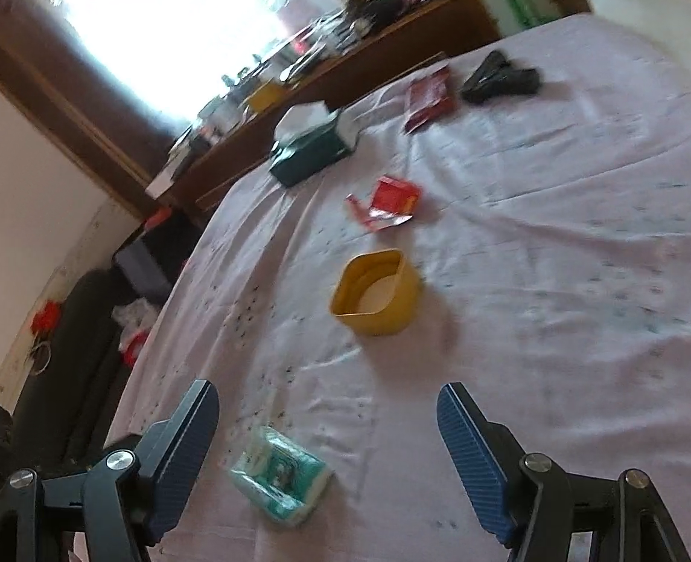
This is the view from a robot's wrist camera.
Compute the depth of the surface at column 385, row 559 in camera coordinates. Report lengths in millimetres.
I'd say 171 mm.

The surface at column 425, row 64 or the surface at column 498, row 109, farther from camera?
I'd go with the surface at column 425, row 64.

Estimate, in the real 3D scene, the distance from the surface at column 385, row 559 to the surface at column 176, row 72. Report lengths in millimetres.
That's roughly 1925 mm.

